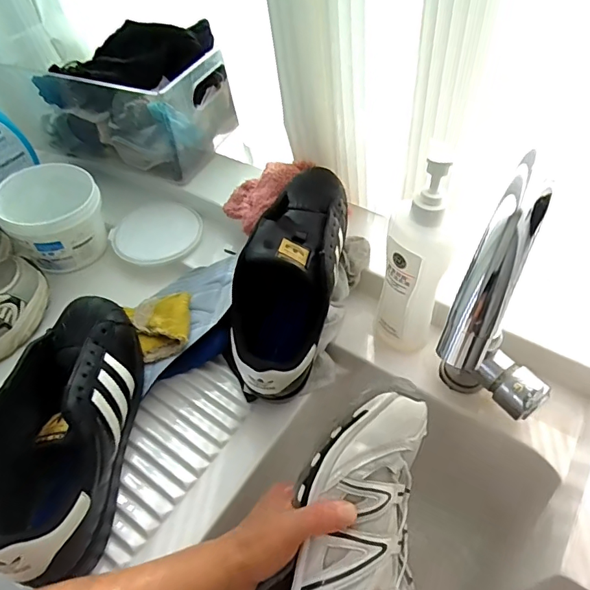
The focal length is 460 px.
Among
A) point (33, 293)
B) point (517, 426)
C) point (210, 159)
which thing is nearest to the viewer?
point (517, 426)

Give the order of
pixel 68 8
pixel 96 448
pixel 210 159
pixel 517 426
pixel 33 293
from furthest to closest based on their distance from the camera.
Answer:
1. pixel 68 8
2. pixel 210 159
3. pixel 33 293
4. pixel 517 426
5. pixel 96 448

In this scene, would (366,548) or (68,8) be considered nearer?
(366,548)

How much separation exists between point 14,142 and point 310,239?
0.480 meters

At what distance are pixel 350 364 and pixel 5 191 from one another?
0.492 m

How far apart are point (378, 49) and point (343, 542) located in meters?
0.432

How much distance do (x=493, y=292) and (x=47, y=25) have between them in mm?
868

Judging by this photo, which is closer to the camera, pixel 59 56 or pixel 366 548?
pixel 366 548

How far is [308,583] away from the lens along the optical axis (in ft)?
1.168

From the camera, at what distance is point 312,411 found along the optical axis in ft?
1.654

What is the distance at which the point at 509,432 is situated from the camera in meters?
0.457

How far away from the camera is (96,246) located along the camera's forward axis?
62.5cm

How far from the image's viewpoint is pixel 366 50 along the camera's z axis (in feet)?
1.452

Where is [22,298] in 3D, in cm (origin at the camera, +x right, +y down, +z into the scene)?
(-32.4, 0.4, 54.7)

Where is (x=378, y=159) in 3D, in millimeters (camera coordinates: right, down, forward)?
(98, -159, 540)

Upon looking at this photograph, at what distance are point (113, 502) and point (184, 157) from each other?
46.7 cm

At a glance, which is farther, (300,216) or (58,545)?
(300,216)

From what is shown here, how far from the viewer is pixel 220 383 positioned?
514 mm

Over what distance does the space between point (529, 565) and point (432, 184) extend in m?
0.357

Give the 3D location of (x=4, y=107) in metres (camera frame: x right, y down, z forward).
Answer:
(-0.436, -0.282, 0.692)

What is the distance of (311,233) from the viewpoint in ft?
1.557

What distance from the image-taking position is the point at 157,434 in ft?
1.540

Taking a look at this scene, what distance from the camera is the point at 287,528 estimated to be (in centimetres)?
35.3
